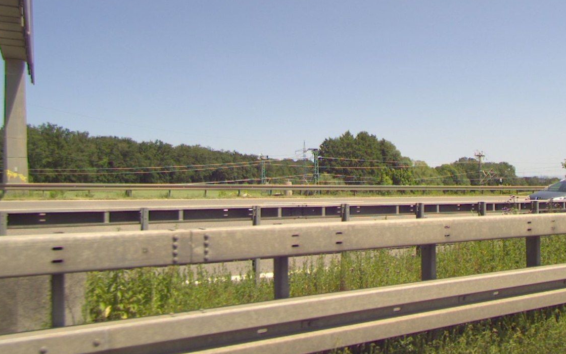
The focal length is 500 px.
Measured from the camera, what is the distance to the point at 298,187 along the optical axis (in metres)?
30.8

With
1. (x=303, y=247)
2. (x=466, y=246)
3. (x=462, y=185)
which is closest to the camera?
(x=303, y=247)

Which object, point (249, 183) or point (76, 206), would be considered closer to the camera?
point (76, 206)

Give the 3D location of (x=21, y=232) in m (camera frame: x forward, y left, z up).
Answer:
(2.58, 1.30, -0.26)

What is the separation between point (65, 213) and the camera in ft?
17.7

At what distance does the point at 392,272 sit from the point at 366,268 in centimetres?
51

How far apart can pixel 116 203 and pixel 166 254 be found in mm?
2980

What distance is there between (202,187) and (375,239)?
82.4ft

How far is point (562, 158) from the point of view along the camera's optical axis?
55997 millimetres

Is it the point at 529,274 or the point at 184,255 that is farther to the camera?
the point at 529,274

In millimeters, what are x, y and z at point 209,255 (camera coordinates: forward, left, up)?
(2880, 412, -428)

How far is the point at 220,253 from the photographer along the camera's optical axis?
9.53ft

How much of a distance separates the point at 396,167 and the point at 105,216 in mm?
35968

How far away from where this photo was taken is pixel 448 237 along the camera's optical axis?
375 cm

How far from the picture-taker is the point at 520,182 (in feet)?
129

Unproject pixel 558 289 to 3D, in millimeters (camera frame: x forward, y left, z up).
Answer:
(4063, -2320, -903)

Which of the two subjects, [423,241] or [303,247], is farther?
[423,241]

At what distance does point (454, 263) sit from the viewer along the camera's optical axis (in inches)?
214

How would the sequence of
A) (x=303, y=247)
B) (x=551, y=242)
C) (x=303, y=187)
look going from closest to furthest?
(x=303, y=247), (x=551, y=242), (x=303, y=187)

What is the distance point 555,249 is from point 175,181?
906 inches

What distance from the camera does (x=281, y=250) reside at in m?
3.10

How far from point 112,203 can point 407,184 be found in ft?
100

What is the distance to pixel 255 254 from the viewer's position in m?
3.05
